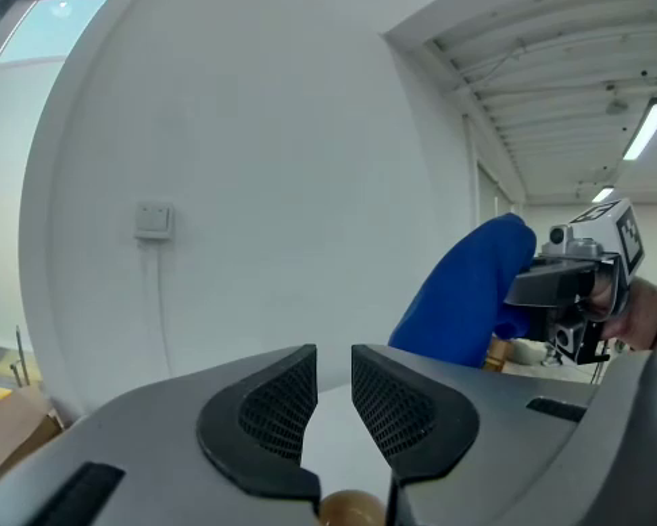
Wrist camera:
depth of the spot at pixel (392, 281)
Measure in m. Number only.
0.896

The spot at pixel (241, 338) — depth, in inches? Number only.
21.1

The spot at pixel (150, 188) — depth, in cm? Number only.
37.0

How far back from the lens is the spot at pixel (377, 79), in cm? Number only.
73.5

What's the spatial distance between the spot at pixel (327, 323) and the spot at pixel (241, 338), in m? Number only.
0.294

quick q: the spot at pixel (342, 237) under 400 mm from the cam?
No.

